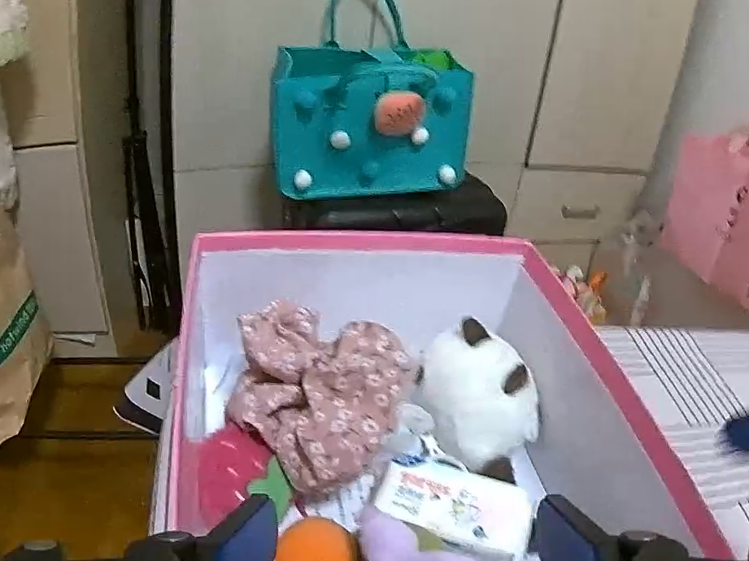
| width (the white plush) | 80 mm |
| straight-line distance the teal bag seen at <374, 123> to the pink box seen at <618, 392> | 649 mm |
| greater camera distance (the red strawberry toy, the white plush) | the white plush |
| the floral cloth camera range | 280 mm |
| line length the pink bag seen at <732, 229> to the wipes pack seen at <455, 506> | 918 mm |
| the white plush seen at <480, 400> → the floral cloth seen at <325, 392> length | 88 mm |
